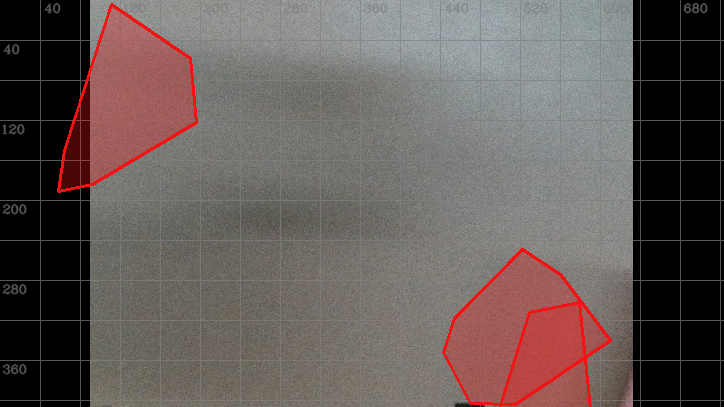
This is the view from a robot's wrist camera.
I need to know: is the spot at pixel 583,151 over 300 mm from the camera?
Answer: Yes
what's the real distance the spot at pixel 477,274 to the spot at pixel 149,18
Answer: 305 mm
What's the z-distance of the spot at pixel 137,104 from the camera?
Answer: 421 mm
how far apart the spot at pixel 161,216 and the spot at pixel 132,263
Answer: 48 mm
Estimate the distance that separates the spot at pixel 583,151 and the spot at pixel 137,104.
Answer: 324 mm
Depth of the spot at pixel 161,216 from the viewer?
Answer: 442 mm
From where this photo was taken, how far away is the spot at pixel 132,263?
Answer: 453 mm
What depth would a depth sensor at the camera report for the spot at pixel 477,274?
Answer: 439 mm
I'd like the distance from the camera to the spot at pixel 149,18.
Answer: 405 mm
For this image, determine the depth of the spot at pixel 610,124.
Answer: 407 mm
